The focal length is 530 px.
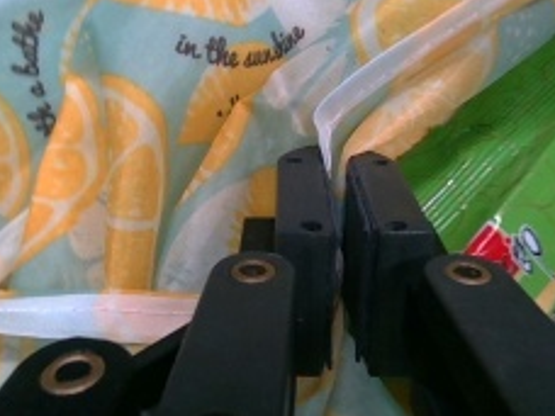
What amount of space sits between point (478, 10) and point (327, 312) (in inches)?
2.43

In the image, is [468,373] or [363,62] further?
[363,62]

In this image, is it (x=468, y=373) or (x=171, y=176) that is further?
(x=171, y=176)

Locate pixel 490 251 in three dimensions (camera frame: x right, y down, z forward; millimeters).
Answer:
(41, 8, 100)

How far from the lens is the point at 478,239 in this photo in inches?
3.96

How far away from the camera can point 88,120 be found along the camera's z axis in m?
0.098

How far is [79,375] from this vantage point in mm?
62

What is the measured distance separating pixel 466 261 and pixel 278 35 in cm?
5.6

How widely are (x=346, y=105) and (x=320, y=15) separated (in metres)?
0.021

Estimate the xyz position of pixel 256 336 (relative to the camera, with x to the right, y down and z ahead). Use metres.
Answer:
(-0.002, 0.014, 0.060)

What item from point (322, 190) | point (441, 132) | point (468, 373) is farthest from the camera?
point (441, 132)

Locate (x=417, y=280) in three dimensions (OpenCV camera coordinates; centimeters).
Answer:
(2.0, 1.0, 7.5)

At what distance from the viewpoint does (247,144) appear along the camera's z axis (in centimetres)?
9.8

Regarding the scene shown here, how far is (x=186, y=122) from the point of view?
0.324ft

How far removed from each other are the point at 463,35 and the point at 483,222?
3.6 cm

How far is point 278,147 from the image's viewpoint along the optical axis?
10.0 cm

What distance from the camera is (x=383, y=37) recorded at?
0.323 feet

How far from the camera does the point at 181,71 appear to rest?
0.097m

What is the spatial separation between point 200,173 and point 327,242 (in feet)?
0.105

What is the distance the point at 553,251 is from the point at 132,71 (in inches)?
3.46

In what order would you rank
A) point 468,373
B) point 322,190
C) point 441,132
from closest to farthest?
point 468,373 < point 322,190 < point 441,132

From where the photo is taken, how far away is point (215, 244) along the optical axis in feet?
0.310

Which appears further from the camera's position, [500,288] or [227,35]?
[227,35]
